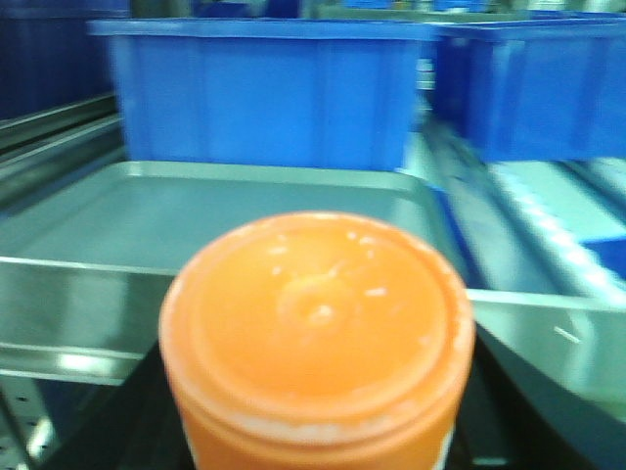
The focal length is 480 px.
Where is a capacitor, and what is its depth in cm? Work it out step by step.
Position in the image: (318, 322)
Opposite edges: (159, 340), (474, 340)
Apparent size = 474 - 159 = 315 px
Real size: about 5.2 cm
Distance from the camera = focal length * real size / apparent size = 480 * 5.2 / 315 = 7.9 cm
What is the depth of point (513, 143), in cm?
60.9
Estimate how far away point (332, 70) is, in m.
0.486
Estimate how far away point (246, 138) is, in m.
0.528
